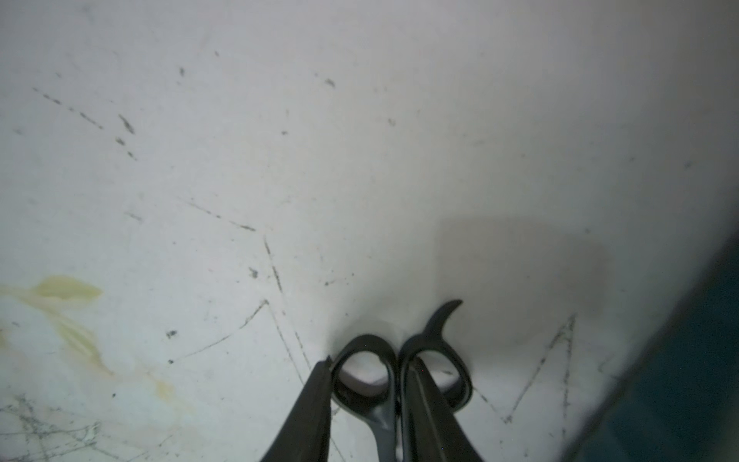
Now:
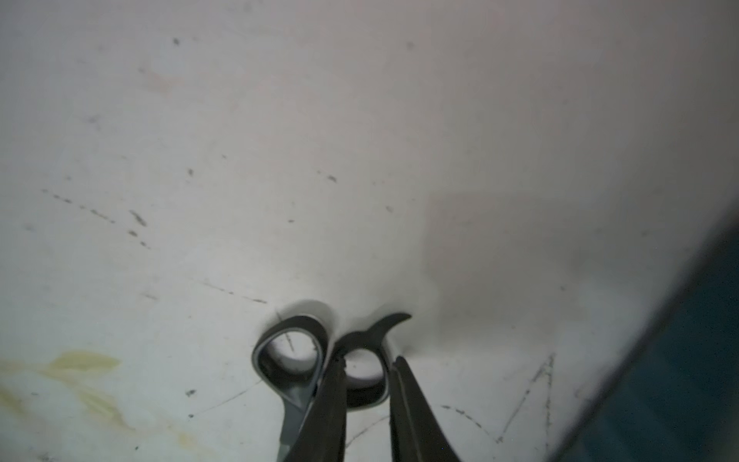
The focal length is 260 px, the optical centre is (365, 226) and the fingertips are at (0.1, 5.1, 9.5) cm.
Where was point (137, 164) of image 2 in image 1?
[127, 60]
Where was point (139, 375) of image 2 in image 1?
[120, 310]
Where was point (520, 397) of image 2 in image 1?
[534, 367]
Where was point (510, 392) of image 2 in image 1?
[523, 359]
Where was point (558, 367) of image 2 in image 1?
[580, 333]
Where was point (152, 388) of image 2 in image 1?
[132, 325]
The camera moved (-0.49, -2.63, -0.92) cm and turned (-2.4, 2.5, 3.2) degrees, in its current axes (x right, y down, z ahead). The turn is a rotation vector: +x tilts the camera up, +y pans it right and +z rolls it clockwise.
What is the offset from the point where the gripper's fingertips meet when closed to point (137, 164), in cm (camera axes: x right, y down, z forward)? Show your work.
Match in image 1: (127, 60)
Lens distortion: small
With the camera's turn undone = (127, 60) rotated by (2.4, -2.5, -3.2) degrees = (88, 51)
Disparity in y = 51 - 164 = -113 px
Pixels from centre = 51 - 226 = -175 px
Depth = (focal length · move down - pixels from centre · move ahead) / disparity = (260 · (-2.63) - (-175) · (-0.92)) / (-113) = (-683.8 - 161) / (-113) = -844.8 / (-113) = 7.5 cm
Right of the camera = (x - centre x) · depth / focal length = (137 - 365) · 7.5 / 260 = -6.6 cm
Down from the camera = (y - centre y) · depth / focal length = (164 - 226) · 7.5 / 260 = -1.8 cm
Offset = (right, down, depth) - fingertips = (-6.6, -1.8, 7.5) - (0.1, 5.1, 9.5) = (-6.7, -6.9, -2.0) cm
Would the fingertips close on that exact spot? no
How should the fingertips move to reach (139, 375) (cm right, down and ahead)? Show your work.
Match in image 1: (120, 310)
Lens distortion: small
With the camera's turn undone = (120, 310) rotated by (2.4, -2.5, -3.2) degrees = (106, 316)
Disparity in y = 316 - 375 = -59 px
Pixels from centre = 316 - 226 = 90 px
Depth = (focal length · move down - pixels from centre · move ahead) / disparity = (260 · (-2.63) - 90 · (-0.92)) / (-59) = (-683.8 - (-82.8)) / (-59) = -601 / (-59) = 10.2 cm
Right of the camera ≈ -8.9 cm
Down from the camera ≈ 5.5 cm
Offset = (right, down, depth) - fingertips = (-8.9, 5.5, 10.2) - (0.1, 5.1, 9.5) = (-9.0, 0.4, 0.7) cm
Would the fingertips close on that exact spot? no
